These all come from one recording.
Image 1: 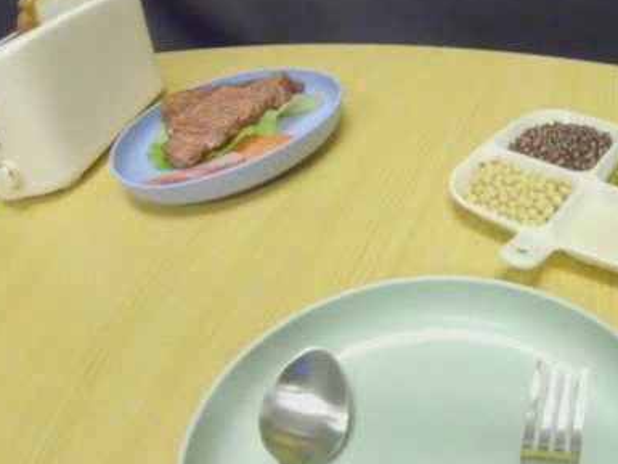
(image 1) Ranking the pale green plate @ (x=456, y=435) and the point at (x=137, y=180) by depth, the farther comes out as the point at (x=137, y=180).
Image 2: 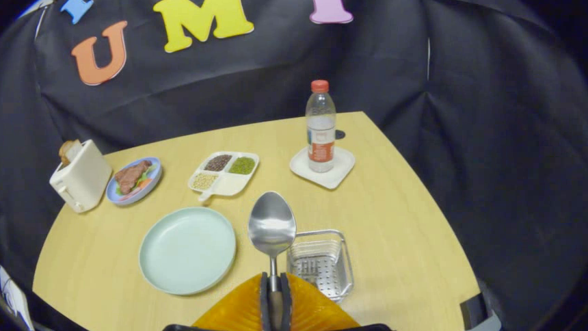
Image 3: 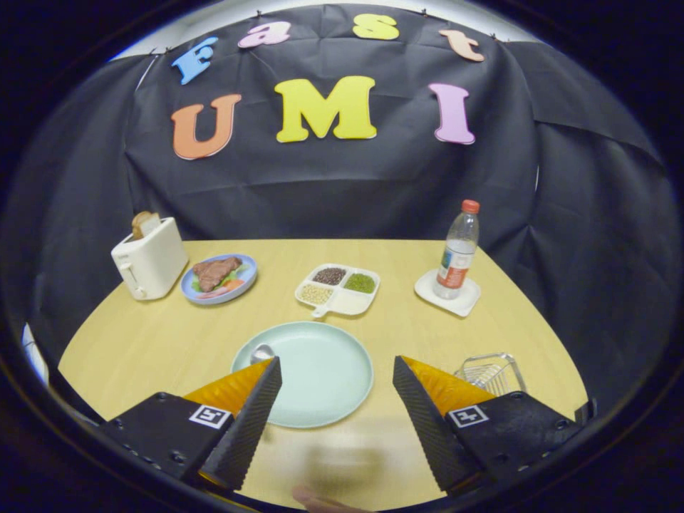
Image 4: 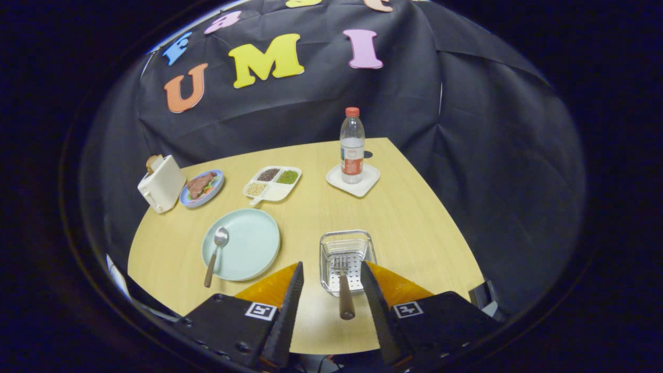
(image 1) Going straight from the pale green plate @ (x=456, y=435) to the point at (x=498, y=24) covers 65.9 centimeters.
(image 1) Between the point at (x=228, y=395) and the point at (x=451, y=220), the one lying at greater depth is the point at (x=451, y=220).
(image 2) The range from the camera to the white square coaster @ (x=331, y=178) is 48.0 centimeters.
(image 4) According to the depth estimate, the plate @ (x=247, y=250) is 31.1 centimeters from the camera.
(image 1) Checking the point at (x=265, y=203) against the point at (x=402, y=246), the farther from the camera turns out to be the point at (x=265, y=203).
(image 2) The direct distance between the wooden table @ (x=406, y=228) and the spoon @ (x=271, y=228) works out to 30.4 centimeters.
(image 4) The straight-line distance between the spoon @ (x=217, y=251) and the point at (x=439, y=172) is 111.2 centimeters.
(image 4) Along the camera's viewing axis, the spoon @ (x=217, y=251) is 30.0 centimeters out.
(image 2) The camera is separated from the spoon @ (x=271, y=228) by 16.0 centimeters.
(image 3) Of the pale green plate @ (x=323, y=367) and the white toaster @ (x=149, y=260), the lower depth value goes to the pale green plate.
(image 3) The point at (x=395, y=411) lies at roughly 22.4 centimeters from the camera.
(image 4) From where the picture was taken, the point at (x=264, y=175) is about 53.4 centimeters away.
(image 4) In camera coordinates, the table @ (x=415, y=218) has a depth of 35.6 centimeters.
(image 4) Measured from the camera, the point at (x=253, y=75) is 58.5 centimeters away.
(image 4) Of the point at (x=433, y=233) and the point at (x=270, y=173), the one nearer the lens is the point at (x=433, y=233).
